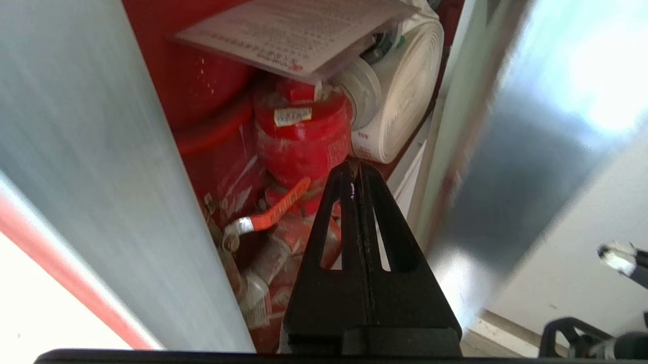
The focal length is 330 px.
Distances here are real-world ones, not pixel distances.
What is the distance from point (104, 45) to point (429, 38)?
21.15 inches

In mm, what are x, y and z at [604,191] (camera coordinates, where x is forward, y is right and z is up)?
(720, 625, -12)

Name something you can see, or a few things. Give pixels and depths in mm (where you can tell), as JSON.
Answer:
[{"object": "red valve", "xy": [301, 139], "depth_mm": 322}, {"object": "white rolled hose", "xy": [400, 101], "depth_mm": 513}, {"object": "card", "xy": [298, 33]}]

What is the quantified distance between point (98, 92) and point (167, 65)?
0.232m

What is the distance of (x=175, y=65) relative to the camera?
288 millimetres

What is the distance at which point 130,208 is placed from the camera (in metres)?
0.097

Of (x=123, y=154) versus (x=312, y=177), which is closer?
(x=123, y=154)

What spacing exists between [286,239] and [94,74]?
13.74 inches

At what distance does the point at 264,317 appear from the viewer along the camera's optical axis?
14.86 inches

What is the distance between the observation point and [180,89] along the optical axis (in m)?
0.299

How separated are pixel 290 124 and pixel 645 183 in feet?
2.573

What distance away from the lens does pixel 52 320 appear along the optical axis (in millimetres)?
283

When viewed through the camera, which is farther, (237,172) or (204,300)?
(237,172)

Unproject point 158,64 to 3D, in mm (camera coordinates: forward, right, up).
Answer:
(274, -134, 101)

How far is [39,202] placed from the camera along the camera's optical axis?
0.250ft

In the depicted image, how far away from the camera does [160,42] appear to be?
0.271 m

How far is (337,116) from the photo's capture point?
328mm

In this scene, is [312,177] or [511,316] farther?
[511,316]
